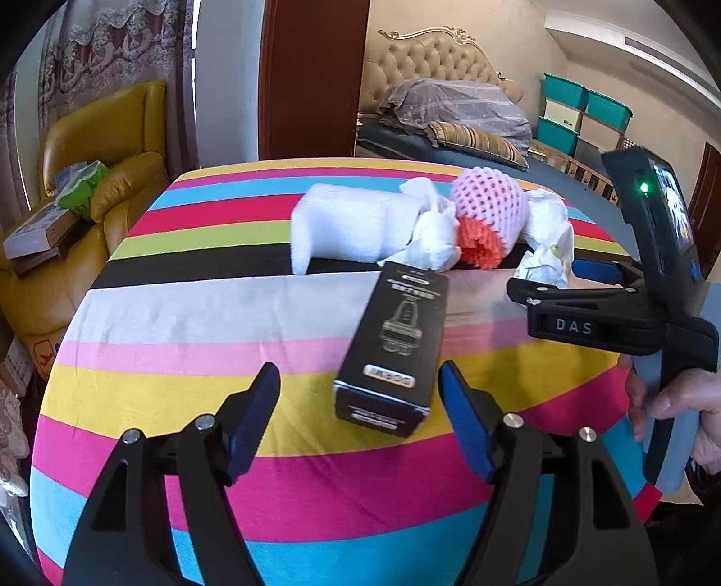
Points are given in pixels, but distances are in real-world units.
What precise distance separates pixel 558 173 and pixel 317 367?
2.283m

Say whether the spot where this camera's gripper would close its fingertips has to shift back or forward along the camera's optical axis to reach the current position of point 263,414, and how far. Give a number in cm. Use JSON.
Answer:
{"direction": "back", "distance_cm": 3.8}

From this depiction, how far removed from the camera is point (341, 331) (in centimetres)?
17.0

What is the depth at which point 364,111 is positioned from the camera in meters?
1.614

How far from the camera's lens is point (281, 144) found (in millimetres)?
624

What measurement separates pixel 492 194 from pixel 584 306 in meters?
0.138

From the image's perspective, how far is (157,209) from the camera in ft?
0.925

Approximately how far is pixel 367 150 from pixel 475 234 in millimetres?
1708

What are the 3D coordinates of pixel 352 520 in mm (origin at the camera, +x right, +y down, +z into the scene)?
(-4, 98, 92)

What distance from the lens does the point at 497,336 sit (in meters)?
0.177

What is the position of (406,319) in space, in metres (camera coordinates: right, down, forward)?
(0.021, 0.011, 0.127)

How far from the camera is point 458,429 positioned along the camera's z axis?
0.294 feet

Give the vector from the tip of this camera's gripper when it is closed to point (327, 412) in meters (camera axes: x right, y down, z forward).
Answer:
(-0.016, 0.024, 0.001)

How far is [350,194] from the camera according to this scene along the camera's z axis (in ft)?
0.655

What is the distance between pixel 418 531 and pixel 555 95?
151.80 inches

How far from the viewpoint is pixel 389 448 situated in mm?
119

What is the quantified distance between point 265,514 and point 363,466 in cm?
5.2

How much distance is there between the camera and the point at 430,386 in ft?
0.338

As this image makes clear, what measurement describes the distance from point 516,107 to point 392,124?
3.589 feet

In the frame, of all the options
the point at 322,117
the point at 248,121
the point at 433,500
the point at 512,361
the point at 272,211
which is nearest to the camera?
the point at 433,500

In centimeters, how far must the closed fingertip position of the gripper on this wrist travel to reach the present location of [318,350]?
3.7

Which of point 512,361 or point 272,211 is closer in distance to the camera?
point 512,361

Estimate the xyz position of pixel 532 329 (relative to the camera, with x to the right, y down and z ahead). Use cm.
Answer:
(9.8, 1.9, 13.6)

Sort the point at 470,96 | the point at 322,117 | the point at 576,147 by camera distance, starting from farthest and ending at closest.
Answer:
the point at 576,147
the point at 470,96
the point at 322,117

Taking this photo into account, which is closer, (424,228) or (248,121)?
(424,228)

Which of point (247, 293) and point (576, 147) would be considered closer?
point (247, 293)

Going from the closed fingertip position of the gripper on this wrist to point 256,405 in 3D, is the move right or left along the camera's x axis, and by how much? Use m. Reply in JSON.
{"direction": "left", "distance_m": 0.036}
